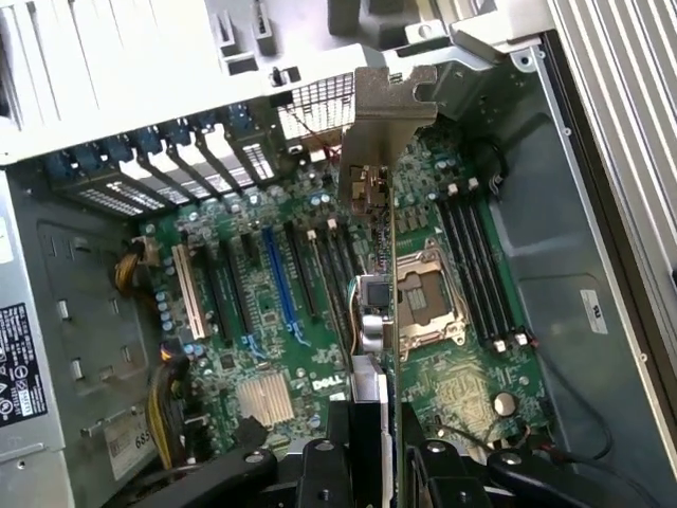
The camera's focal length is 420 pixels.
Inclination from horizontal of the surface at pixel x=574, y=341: 87°
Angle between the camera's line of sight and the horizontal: 85°
